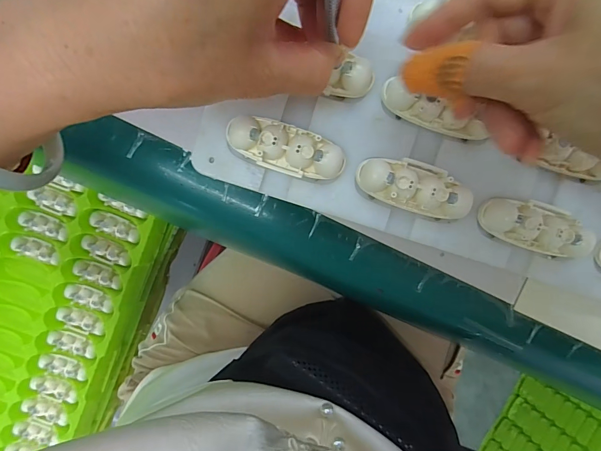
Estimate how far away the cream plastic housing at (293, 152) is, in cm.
19.7
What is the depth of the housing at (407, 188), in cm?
20.1
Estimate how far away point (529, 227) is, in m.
0.197
